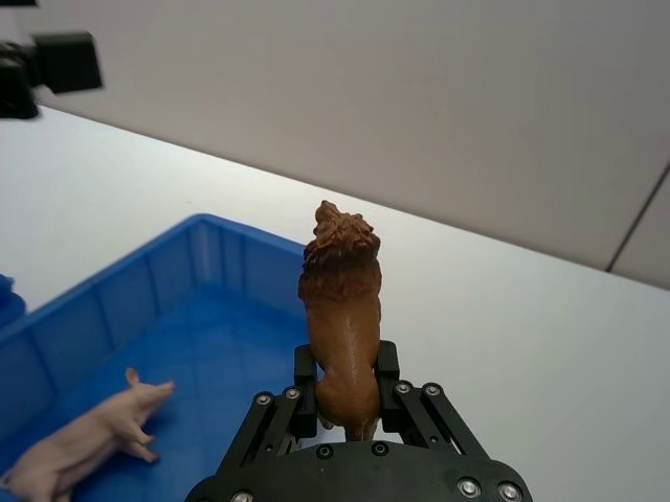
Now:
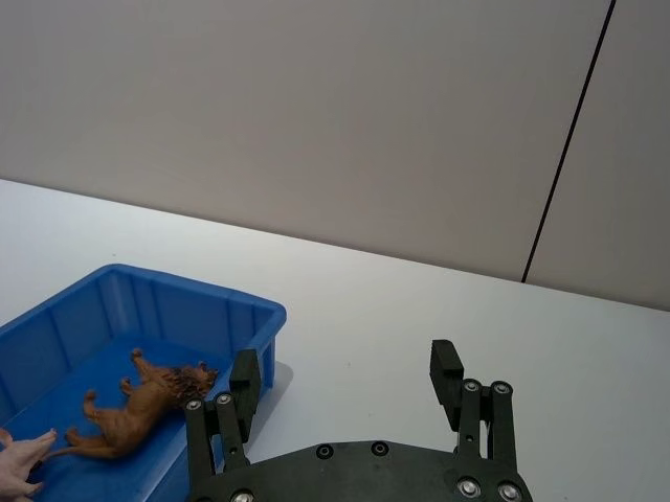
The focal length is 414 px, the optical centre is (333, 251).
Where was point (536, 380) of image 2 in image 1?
[624, 377]
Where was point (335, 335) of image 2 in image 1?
[412, 306]
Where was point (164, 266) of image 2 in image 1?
[239, 218]
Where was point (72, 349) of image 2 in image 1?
[163, 294]
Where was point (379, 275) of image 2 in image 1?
[454, 249]
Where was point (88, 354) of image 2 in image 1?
[175, 299]
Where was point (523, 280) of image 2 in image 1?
[609, 270]
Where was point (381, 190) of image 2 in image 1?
[466, 160]
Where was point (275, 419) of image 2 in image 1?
hidden
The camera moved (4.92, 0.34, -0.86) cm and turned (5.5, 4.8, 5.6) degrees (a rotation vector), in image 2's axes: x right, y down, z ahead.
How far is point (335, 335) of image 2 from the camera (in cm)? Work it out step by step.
Same point in image 1: (412, 306)
Lens distortion: small
Without the rotation = (412, 306) rotated by (-5.5, -4.8, -5.6) degrees = (385, 340)
Shift in x = 385 - 335 = 50 px
Pixels from centre = 385 - 333 = 52 px
Depth = (focal length * move right - pixels from centre * move ahead) / shift = (414 * 4.92 - 52 * (-0.86)) / 50 = (2036.88 - (-44.72)) / 50 = 2081.6 / 50 = 41.6 cm
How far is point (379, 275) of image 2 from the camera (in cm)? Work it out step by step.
Same point in image 1: (454, 249)
Lens distortion: small
Without the rotation = (454, 249) rotated by (-5.5, -4.8, -5.6) degrees = (419, 278)
Shift in x = 419 - 379 = 40 px
Pixels from centre = 419 - 333 = 86 px
Depth = (focal length * move right - pixels from centre * move ahead) / shift = (414 * 4.92 - 86 * (-0.86)) / 40 = (2036.88 - (-73.96)) / 40 = 2110.84 / 40 = 52.8 cm
